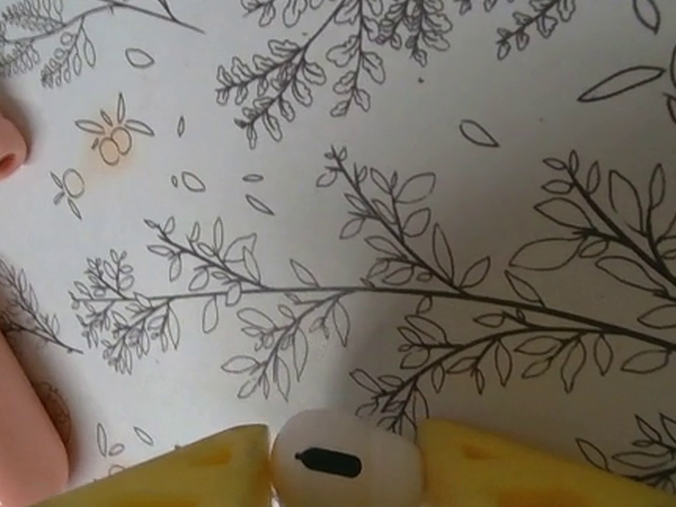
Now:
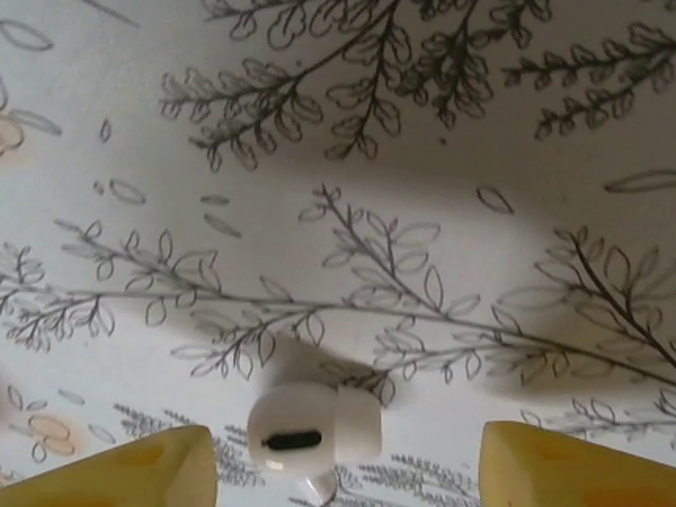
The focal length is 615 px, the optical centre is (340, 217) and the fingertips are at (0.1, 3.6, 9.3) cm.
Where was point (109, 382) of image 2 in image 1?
[172, 411]
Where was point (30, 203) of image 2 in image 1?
[130, 205]
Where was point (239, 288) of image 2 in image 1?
[274, 276]
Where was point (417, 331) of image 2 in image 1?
[437, 316]
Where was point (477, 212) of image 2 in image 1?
[465, 151]
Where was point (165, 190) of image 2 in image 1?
[218, 175]
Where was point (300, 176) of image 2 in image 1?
[314, 141]
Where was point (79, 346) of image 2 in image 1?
[152, 364]
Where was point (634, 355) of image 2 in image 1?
out of view
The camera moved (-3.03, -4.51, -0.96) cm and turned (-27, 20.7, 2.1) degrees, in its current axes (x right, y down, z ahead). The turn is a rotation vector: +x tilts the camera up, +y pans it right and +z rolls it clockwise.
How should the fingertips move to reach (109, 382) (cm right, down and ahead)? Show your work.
Same point in image 1: (172, 411)
Lens distortion: small
Without the rotation = (172, 411) rotated by (27, -20.7, -2.1) degrees = (-93, 130)
Shift in y = 130 - 382 = -252 px
Pixels from centre = 130 - 217 = -87 px
Depth = (focal length × move down - pixels from centre × move ahead) / shift = (615 × (-4.51) - (-87) × (-0.96)) / (-252) = (-2773.65 - 83.52) / (-252) = -2857.17 / (-252) = 11.3 cm
Right of the camera = (x - centre x) × depth / focal length = (109 - 340) × 11.3 / 615 = -4.2 cm
Down from the camera = (y - centre y) × depth / focal length = (382 - 217) × 11.3 / 615 = 3.0 cm
Offset = (right, down, depth) - fingertips = (-4.2, 3.0, 11.3) - (0.1, 3.6, 9.3) = (-4.3, -0.6, 2.0) cm
Between the fingers? no
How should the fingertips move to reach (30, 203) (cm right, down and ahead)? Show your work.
Same point in image 1: (130, 205)
Lens distortion: small
Without the rotation = (130, 205) rotated by (27, -20.7, -2.1) degrees = (-241, -144)
Shift in y = -144 - 203 = -347 px
Pixels from centre = -144 - 217 = -361 px
Depth = (focal length × move down - pixels from centre × move ahead) / shift = (615 × (-4.51) - (-361) × (-0.96)) / (-347) = (-2773.65 - 346.56) / (-347) = -3120.21 / (-347) = 9.0 cm
Right of the camera = (x - centre x) × depth / focal length = (30 - 340) × 9.0 / 615 = -4.5 cm
Down from the camera = (y - centre y) × depth / focal length = (203 - 217) × 9.0 / 615 = -0.2 cm
Offset = (right, down, depth) - fingertips = (-4.5, -0.2, 9.0) - (0.1, 3.6, 9.3) = (-4.6, -3.8, -0.3) cm
Between the fingers? no
